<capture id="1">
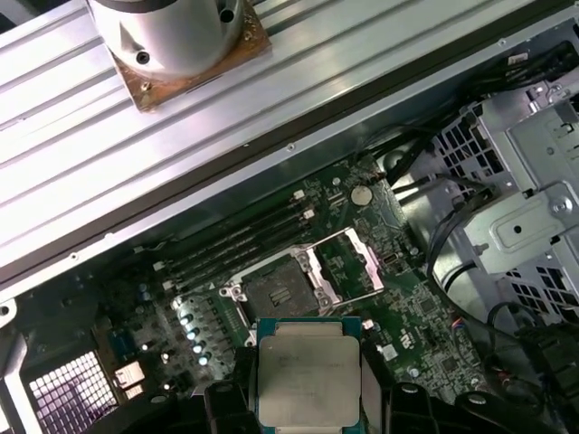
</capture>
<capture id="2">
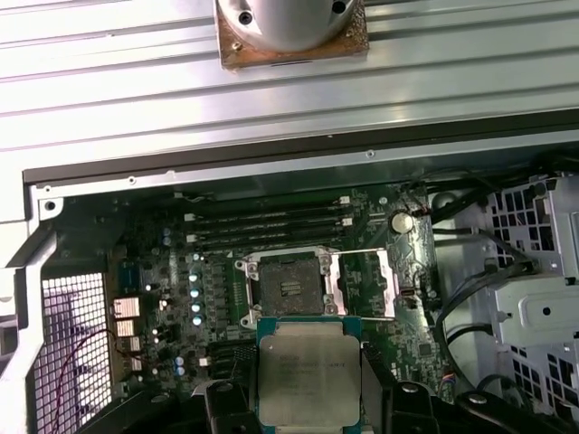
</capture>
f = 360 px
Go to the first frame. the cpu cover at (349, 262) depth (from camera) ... 35 cm
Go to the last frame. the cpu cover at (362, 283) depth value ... 35 cm
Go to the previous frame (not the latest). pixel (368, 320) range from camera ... 32 cm
